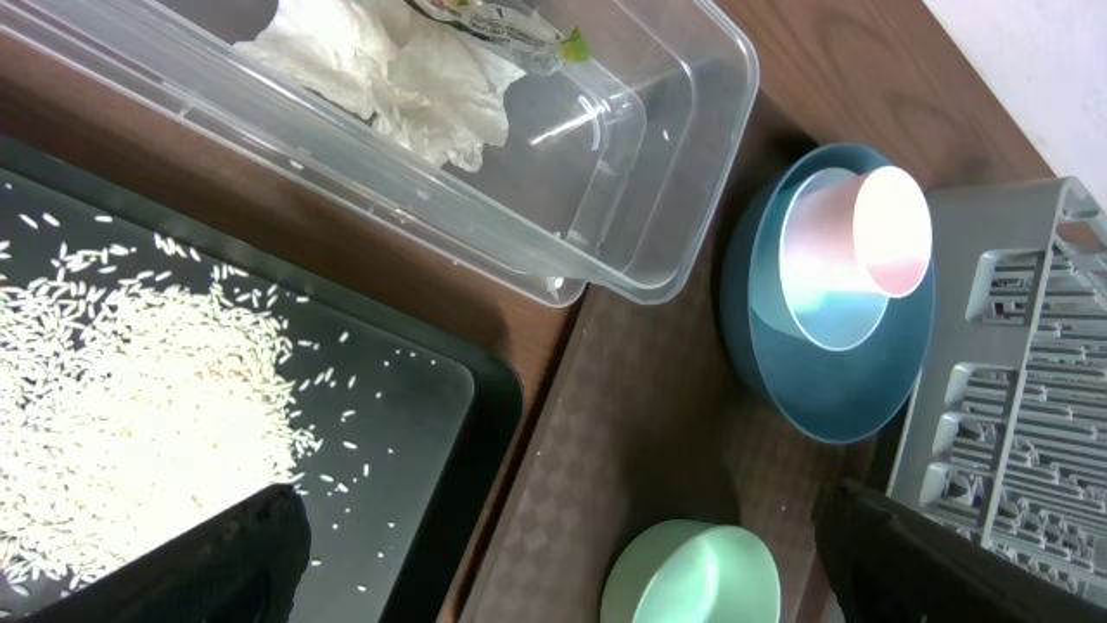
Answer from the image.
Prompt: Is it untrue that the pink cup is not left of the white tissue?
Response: no

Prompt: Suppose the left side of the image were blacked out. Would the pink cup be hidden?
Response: no

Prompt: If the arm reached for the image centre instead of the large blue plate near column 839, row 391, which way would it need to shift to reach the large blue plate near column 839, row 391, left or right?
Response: right

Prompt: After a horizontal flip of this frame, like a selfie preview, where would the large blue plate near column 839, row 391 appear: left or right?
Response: left

